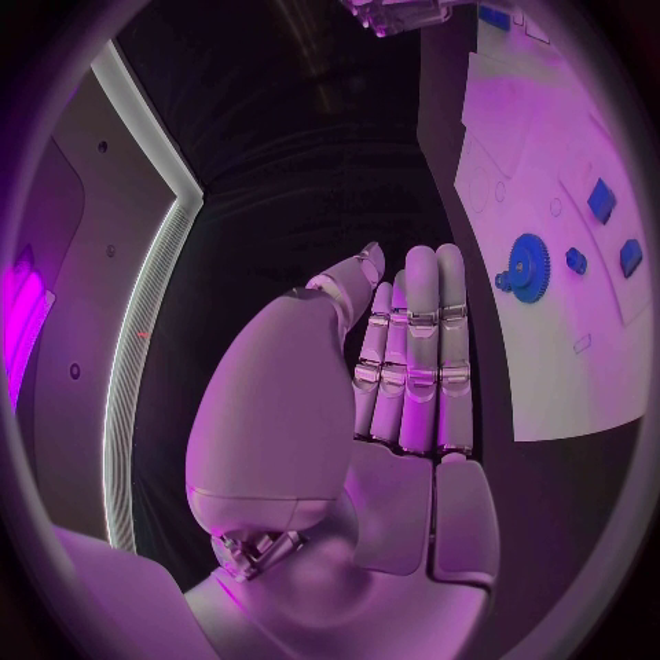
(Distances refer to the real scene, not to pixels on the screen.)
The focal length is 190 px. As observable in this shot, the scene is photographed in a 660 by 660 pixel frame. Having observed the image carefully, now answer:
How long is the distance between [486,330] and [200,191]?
2.156m

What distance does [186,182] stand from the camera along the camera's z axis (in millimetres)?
1201

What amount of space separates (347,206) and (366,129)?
55.6 centimetres

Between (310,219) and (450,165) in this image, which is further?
(310,219)

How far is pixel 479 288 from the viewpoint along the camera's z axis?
0.257m

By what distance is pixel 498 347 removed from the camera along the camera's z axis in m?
0.208

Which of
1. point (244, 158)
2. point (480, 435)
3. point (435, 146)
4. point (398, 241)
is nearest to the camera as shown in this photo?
point (480, 435)

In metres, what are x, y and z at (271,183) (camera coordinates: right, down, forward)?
(-0.404, -0.788, 1.060)

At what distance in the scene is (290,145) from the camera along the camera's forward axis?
1.062 metres

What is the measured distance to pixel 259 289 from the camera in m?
0.847

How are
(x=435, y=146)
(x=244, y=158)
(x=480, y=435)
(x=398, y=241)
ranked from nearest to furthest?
(x=480, y=435) < (x=435, y=146) < (x=398, y=241) < (x=244, y=158)

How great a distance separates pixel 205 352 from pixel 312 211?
0.815 meters

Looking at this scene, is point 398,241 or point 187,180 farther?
point 187,180

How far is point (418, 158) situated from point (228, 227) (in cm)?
122.4

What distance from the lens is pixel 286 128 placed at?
1001mm

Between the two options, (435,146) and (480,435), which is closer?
(480,435)

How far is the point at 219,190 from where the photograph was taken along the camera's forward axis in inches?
49.40

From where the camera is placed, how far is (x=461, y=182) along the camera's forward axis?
0.856ft

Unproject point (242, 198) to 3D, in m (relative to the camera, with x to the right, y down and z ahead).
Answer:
(-0.630, -0.748, 1.102)

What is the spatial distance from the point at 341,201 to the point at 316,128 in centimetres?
59.9

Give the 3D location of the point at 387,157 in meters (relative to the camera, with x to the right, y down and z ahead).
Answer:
(0.317, -0.805, 0.874)

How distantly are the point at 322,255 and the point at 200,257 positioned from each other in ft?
2.996

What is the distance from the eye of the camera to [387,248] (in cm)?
73.5
